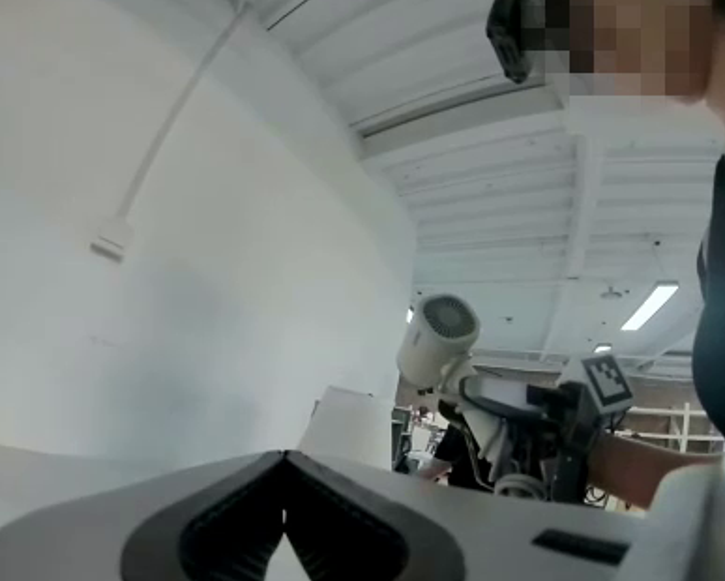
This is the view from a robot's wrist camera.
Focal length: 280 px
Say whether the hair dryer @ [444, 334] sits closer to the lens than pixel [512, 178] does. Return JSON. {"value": true}
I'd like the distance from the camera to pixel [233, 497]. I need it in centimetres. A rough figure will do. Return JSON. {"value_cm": 7}
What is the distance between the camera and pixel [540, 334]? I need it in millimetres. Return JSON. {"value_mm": 4446}
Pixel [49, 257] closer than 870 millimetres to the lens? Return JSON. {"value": true}
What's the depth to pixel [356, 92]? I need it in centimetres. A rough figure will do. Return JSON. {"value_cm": 147}
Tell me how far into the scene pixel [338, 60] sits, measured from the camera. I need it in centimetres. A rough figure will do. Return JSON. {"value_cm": 128}
